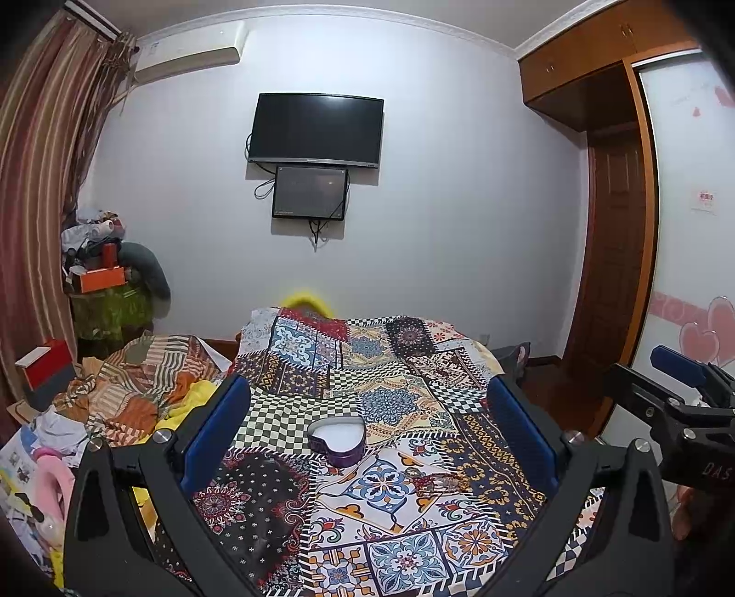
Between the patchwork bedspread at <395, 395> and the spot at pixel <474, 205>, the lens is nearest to the patchwork bedspread at <395, 395>.
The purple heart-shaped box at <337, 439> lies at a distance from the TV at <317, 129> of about 1.49 m.
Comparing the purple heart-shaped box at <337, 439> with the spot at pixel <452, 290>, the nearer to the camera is the purple heart-shaped box at <337, 439>.
